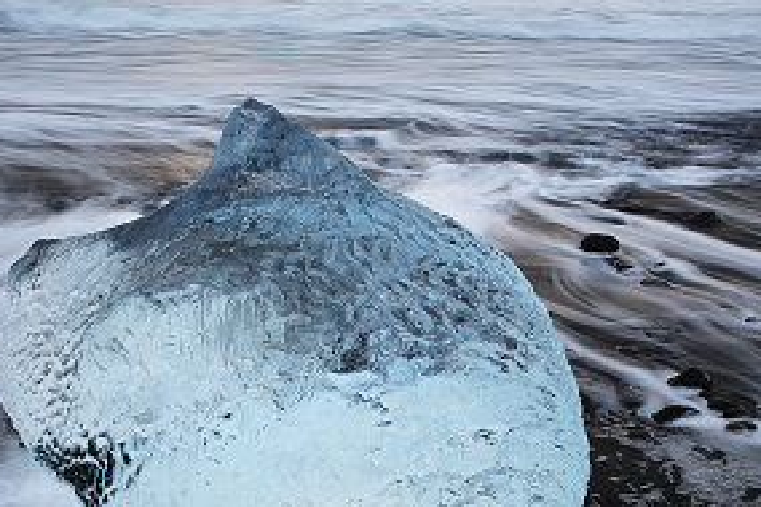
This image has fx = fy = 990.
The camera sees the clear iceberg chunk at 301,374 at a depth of 116 centimeters.
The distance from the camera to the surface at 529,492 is 110 centimeters.
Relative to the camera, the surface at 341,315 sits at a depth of 119 centimeters.
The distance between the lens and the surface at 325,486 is 111 centimeters.
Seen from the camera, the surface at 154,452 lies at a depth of 118 centimeters.
